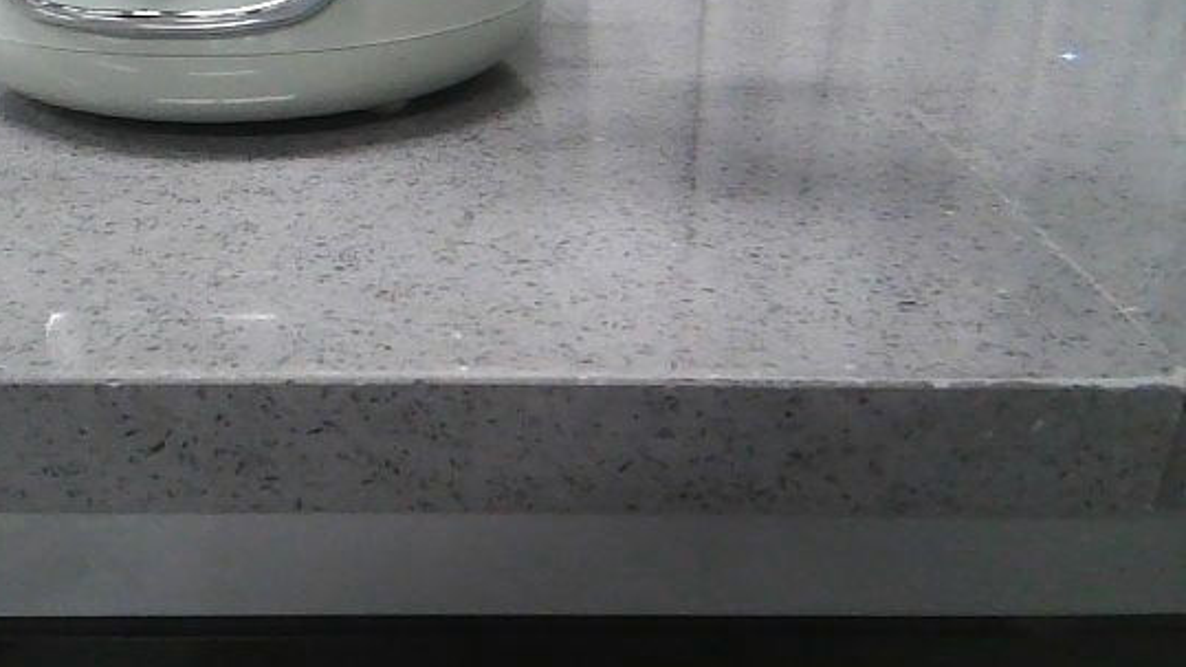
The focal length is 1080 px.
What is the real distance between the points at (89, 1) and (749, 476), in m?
0.240
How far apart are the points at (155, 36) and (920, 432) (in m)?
0.254
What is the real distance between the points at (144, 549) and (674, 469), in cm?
14.5
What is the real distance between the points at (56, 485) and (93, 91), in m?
0.148
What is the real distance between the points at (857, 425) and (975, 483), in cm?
3.4
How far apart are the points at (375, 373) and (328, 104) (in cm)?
14.2
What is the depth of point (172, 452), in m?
0.258
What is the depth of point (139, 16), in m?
0.336
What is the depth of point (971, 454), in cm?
25.6
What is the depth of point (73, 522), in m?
0.290
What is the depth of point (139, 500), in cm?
26.3
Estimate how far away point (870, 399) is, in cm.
25.1
